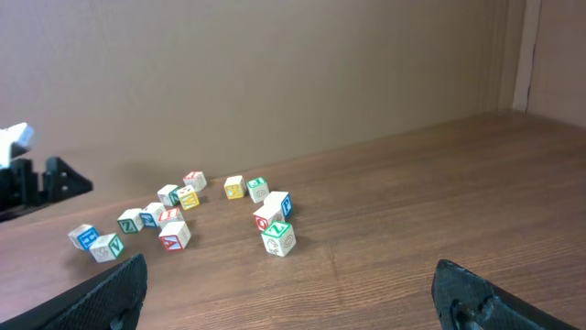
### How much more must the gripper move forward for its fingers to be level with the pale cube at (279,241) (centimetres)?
About 22.5 cm along the axis.

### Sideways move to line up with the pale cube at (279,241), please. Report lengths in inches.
0.6 in to the left, approximately.

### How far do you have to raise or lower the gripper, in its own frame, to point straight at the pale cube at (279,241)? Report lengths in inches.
It's 6.7 in down.

